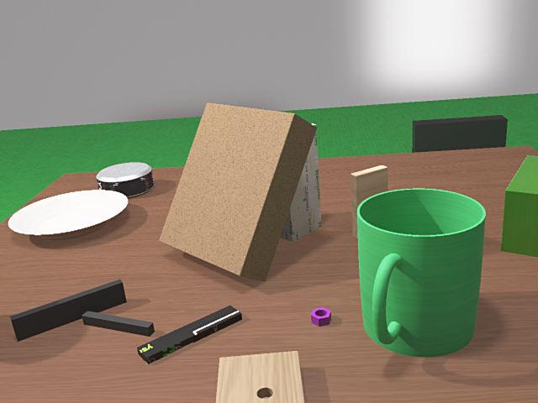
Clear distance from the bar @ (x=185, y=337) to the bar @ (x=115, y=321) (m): 0.017
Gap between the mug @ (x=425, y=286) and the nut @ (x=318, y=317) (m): 0.028
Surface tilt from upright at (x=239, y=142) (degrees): 34
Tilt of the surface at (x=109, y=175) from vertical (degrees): 88
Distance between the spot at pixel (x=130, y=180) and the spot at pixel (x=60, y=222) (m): 0.121
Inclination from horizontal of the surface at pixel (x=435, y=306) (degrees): 89
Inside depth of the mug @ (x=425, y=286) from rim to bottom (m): 0.098
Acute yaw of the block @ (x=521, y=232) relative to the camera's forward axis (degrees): 35
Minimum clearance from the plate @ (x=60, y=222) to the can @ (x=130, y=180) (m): 0.016
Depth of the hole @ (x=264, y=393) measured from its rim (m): 0.009
